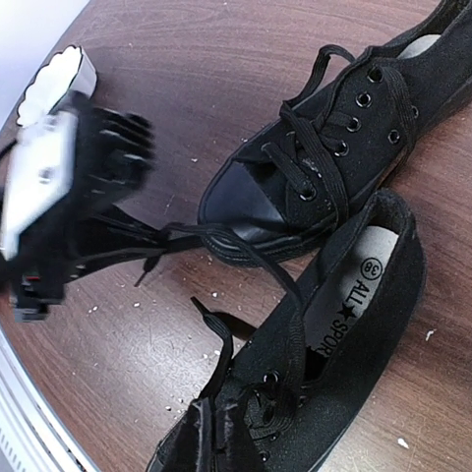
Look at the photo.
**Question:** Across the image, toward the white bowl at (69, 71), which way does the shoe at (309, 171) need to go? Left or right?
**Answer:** left

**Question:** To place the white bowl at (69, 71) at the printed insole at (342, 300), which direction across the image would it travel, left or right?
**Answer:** right

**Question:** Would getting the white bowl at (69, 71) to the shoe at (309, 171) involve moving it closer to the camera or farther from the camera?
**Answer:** closer

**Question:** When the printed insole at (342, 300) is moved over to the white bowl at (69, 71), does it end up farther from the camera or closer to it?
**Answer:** farther

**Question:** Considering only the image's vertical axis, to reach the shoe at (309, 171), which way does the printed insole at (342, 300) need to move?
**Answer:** up

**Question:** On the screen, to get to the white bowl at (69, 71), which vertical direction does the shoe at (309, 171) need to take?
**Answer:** up

